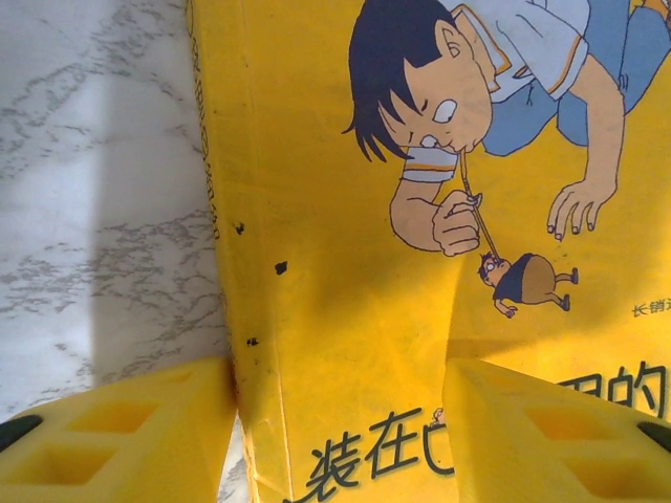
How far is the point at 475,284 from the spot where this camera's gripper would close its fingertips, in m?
0.040

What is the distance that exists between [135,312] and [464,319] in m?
0.075

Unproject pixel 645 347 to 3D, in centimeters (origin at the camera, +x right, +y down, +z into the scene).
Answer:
(9.3, 2.9, 12.1)

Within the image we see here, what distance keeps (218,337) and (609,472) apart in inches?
2.89

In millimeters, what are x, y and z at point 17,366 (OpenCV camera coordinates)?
(-56, 21, 72)

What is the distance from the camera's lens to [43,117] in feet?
0.224

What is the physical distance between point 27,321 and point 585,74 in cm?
13.6

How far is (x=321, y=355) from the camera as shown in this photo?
0.296ft

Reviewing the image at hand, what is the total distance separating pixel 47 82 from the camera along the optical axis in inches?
2.67

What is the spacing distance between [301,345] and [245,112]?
49 mm

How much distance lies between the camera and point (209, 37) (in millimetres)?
75

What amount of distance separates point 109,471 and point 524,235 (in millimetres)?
99

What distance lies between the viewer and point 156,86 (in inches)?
3.00

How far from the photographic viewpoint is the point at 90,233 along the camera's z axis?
0.244 feet

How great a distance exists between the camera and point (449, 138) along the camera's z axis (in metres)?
0.093

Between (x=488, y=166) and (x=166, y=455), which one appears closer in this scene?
(x=166, y=455)

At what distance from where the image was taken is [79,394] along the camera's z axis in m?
0.071

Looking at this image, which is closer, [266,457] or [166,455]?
[166,455]

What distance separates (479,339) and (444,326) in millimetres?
12

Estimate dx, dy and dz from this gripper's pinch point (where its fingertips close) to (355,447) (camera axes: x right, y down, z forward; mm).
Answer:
(4, 18, 2)

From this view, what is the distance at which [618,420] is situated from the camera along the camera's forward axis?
0.064 meters

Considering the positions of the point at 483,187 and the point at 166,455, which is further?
the point at 483,187

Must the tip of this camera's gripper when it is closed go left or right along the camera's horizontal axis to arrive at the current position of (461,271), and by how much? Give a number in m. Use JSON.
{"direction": "right", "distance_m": 0.030}

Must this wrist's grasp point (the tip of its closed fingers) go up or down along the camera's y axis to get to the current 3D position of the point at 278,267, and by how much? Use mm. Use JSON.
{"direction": "up", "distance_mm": 26}

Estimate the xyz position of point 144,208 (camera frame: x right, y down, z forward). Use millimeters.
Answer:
(-36, -8, 78)
